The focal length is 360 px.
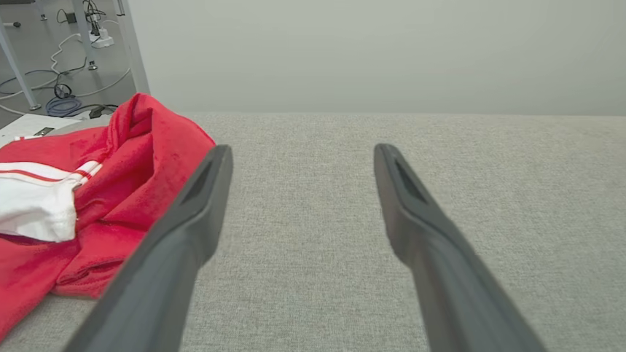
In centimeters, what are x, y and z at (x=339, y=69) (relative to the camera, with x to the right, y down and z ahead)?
(5.1, -20.0, 65.2)

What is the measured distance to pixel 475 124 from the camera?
43.9cm

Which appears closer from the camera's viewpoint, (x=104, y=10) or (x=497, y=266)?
(x=497, y=266)

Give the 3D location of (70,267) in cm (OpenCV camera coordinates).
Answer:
(-16.0, 6.1, 22.9)

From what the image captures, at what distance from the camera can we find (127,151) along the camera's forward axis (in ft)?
0.801

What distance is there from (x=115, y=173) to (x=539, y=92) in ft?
2.413

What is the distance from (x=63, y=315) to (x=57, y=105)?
119.4 cm

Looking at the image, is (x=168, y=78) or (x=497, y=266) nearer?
(x=497, y=266)

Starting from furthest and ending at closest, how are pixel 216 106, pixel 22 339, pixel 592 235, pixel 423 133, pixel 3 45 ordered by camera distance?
pixel 3 45
pixel 216 106
pixel 423 133
pixel 592 235
pixel 22 339

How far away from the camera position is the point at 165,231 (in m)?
0.074

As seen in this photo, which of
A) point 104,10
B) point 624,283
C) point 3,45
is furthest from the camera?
point 104,10

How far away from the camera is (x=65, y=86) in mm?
1192

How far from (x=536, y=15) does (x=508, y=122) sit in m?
0.274

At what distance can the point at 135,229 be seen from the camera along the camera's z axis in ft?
0.851

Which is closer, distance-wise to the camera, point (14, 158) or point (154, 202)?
point (154, 202)

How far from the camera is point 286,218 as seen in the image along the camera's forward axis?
0.301 m

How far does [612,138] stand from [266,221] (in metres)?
0.412

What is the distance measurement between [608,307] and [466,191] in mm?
124

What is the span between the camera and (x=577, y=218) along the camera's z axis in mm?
311

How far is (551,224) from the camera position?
304 mm

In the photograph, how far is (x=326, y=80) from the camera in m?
0.666

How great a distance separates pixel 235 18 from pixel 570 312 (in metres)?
0.583

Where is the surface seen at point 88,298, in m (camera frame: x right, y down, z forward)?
(-0.155, 0.085, 0.243)
